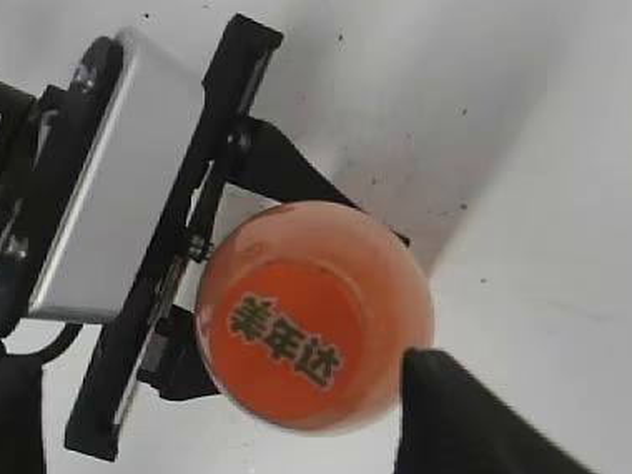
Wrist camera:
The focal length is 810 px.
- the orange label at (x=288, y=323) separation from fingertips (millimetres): 30
